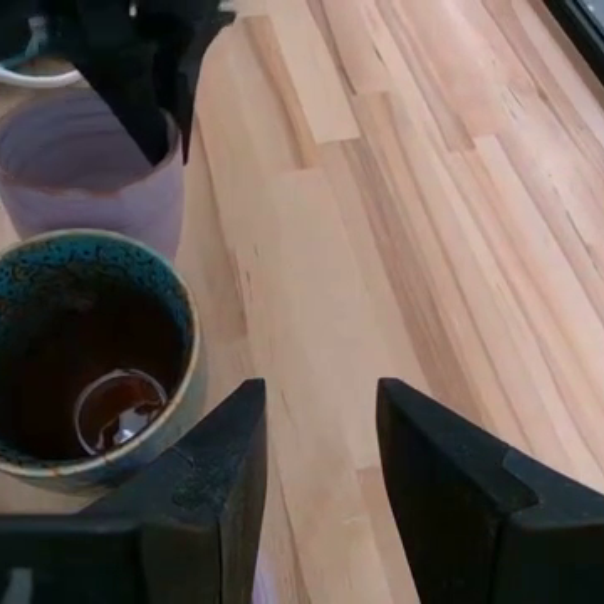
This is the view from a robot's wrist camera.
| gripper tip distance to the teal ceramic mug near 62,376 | 203 mm |
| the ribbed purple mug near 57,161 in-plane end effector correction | 121 mm left, then 28 mm up |
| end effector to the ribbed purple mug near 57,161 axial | 186 mm |
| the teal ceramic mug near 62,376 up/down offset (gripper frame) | 73 mm down |
